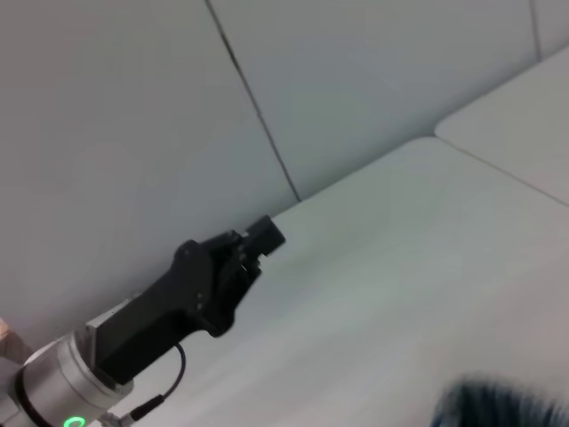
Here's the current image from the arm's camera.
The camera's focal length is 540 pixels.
Range to the point at x=121, y=144 in mm?
Roughly 571 mm.
Which one's nearer, the shorts at x=502, y=405 or the point at x=108, y=311?
The shorts at x=502, y=405.
Tell me how far it is between the point at x=464, y=212 and the shorts at x=502, y=405. Answer in mm.
Roughly 217 mm.
Distance of the point at x=464, y=212 from the lens in mm?
Roughly 549 mm.
